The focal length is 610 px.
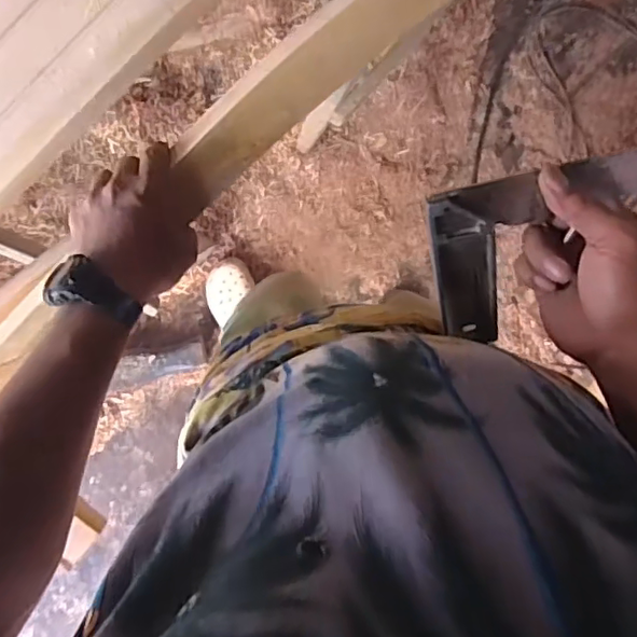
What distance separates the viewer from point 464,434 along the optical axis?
0.32 meters

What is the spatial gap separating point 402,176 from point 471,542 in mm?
1308

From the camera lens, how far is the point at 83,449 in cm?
43.0

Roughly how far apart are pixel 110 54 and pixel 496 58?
1203 mm

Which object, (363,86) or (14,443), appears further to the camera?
(363,86)

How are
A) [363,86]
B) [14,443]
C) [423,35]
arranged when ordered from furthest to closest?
[423,35] > [363,86] > [14,443]

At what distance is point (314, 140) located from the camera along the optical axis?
1393 mm

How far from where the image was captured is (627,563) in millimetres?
261

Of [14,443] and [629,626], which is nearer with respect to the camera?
[629,626]

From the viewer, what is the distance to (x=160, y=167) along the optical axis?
1.613ft

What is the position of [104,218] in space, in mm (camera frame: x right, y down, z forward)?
(-174, -84, 472)

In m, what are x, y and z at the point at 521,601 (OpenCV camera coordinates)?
(0.070, 0.097, 0.238)

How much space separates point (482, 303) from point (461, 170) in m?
1.07

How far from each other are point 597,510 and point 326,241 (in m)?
1.23

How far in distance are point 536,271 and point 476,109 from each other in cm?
117.1

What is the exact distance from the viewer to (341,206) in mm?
1487

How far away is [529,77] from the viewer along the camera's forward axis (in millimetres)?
1471

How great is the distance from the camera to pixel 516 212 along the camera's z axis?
43.0 cm

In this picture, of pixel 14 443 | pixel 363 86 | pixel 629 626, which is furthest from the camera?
pixel 363 86

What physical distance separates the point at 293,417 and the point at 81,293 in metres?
0.19

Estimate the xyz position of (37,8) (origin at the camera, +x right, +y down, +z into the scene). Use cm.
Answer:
(-26.0, -28.8, 50.6)

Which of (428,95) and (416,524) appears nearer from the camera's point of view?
(416,524)

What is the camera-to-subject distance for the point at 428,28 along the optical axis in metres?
1.41
